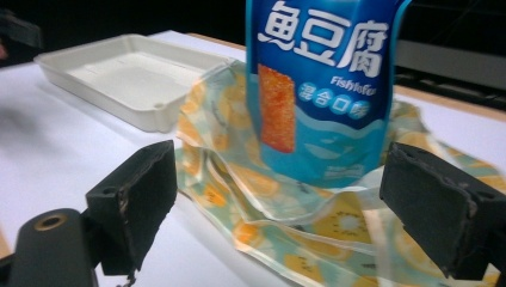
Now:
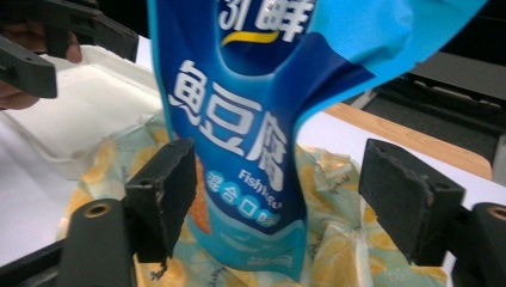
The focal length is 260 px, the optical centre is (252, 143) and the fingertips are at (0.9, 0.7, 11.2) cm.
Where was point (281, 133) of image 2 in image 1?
[381, 24]
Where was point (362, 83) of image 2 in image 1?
out of view
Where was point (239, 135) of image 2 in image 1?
[331, 49]
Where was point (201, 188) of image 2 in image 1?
[289, 105]
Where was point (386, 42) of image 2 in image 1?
out of view
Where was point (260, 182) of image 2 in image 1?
[352, 81]
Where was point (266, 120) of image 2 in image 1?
[357, 30]
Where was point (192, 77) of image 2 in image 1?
[283, 14]
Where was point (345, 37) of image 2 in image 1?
out of view
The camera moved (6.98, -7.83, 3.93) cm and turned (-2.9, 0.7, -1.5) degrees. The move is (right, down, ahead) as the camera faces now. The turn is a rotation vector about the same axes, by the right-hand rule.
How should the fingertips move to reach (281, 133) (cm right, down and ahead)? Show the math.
Match in image 1: (381, 24)
Lens distortion: small
Without the rotation = (381, 24) rotated by (2.9, -0.7, 1.5) degrees = (383, 12)
Disparity in y = 12 − 133 = -121 px
Pixels from centre = 12 − 143 = -131 px
Depth = (focal length × move down − pixels from centre × move ahead) / disparity = (260 × (-7.83) − (-131) × 3.93) / (-121) = (-2035.8 − (-514.83)) / (-121) = -1520.97 / (-121) = 12.6 cm
Right of the camera = (x − centre x) × depth / focal length = (281 − 252) × 12.6 / 260 = 1.4 cm
Down from the camera = (y − centre y) × depth / focal length = (133 − 143) × 12.6 / 260 = -0.5 cm
From the fingertips = (right, down, depth) − fingertips = (1.4, -0.5, 12.6) − (0.9, 0.7, 11.2) = (0.5, -1.2, 1.4) cm
Between the fingers? no
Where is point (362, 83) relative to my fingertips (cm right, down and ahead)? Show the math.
Match in image 1: out of view, so can't triangulate
Depth ≈ 10.4 cm
Right of the camera = (x − centre x) × depth / focal length = (362 − 252) × 10.4 / 260 = 4.4 cm
Down from the camera = (y − centre y) × depth / focal length = (83 − 143) × 10.4 / 260 = -2.4 cm
From the fingertips = (right, down, depth) − fingertips = (4.4, -2.4, 10.4) − (0.9, 0.7, 11.2) = (3.5, -3.1, -0.8) cm
Between the fingers? no
